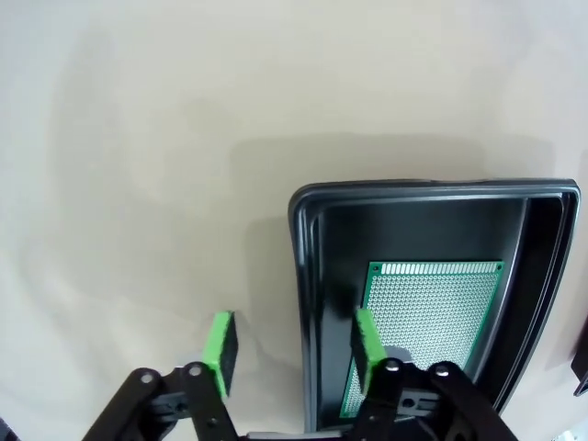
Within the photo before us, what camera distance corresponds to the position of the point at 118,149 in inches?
5.10

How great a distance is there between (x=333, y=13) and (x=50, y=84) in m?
0.13

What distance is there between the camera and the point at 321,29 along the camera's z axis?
0.383 feet

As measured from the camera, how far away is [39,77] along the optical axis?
0.11 m

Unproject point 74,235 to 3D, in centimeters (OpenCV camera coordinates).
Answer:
(-11.2, 0.6, 14.3)

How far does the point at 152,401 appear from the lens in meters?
0.09

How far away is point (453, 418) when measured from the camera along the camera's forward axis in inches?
3.16

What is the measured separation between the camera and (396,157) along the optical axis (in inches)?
5.40

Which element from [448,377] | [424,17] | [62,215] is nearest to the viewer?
[448,377]

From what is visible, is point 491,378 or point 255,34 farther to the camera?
point 491,378

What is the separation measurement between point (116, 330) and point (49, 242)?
0.207 feet

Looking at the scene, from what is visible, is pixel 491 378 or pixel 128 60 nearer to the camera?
pixel 128 60

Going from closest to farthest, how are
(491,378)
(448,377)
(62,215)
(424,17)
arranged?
(448,377), (424,17), (62,215), (491,378)

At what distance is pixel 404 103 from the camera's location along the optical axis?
0.423 ft

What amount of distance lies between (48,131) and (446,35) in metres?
0.19

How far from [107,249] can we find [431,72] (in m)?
0.17

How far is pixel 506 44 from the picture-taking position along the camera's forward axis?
0.12 metres

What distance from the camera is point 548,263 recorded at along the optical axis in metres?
0.13

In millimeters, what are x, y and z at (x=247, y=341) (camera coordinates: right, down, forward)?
(-26, 63, 169)

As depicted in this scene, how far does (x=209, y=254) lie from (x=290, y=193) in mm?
47

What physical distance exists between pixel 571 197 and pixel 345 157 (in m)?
0.11

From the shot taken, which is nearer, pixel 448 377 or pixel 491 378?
pixel 448 377

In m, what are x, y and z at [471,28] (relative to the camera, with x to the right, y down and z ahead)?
(0.080, -0.088, 0.116)
